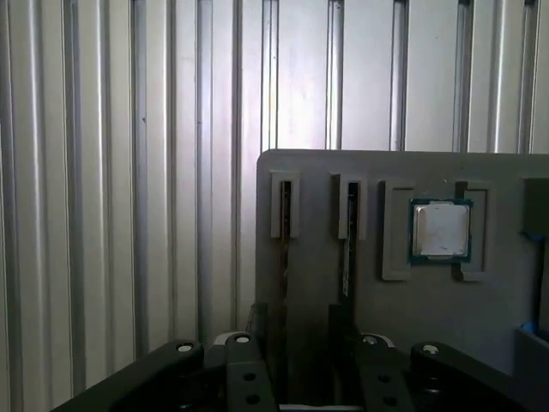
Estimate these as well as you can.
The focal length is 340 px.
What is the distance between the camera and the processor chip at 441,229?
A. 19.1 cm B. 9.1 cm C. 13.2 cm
A
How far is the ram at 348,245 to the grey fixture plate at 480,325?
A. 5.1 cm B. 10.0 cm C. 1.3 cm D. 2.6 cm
B
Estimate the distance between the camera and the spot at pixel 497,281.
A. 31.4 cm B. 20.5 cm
B
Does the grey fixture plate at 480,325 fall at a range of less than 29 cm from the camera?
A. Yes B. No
A
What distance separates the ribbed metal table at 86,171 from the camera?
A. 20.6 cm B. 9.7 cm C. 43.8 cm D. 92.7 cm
A
